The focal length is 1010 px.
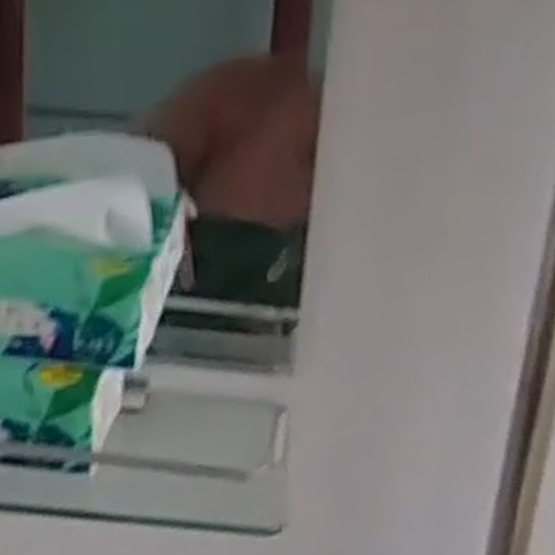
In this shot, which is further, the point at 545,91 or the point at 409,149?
the point at 409,149

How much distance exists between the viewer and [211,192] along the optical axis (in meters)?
1.275

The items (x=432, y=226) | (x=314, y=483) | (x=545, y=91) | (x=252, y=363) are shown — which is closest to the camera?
(x=545, y=91)

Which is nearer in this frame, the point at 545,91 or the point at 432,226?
the point at 545,91

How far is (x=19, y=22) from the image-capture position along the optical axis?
5.670 ft

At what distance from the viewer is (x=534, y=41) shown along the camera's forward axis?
0.549 meters

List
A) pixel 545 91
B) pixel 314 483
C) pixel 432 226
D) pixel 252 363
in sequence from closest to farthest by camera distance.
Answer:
pixel 545 91 < pixel 432 226 < pixel 314 483 < pixel 252 363

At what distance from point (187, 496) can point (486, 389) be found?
0.656 feet

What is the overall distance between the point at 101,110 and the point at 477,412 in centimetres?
141.7

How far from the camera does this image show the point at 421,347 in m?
0.612

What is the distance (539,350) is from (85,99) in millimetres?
1463

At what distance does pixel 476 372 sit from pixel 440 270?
2.46 inches

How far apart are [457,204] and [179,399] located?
22.1 cm

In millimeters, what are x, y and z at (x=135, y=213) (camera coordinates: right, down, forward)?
(-77, -35, 543)

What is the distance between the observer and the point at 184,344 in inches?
31.06

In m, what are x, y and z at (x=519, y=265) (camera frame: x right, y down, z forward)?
(0.134, -0.007, 0.562)

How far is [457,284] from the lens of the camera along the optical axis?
23.31 inches

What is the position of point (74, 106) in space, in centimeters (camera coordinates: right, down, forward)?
(-38.4, -32.5, 189.5)

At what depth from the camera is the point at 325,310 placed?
63.4cm

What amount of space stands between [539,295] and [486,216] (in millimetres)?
54

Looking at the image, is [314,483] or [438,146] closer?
[438,146]

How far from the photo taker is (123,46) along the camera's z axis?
1831 millimetres

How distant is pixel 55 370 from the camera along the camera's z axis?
1.764 feet
